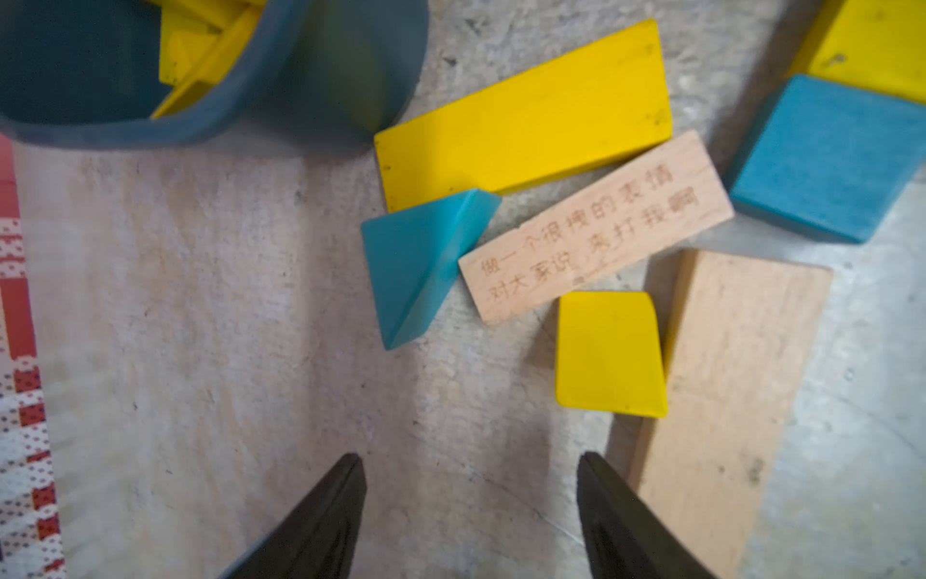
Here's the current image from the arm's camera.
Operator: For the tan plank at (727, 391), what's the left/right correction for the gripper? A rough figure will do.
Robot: Right: 7 cm
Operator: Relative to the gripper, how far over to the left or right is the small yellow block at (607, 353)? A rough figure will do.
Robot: Right: 4 cm
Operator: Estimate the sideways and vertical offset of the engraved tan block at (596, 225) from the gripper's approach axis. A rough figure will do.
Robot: Right: 4 cm, up: 6 cm
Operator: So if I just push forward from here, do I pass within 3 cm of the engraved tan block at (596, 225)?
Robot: No
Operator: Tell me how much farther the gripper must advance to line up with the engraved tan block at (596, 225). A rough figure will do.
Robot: 3 cm
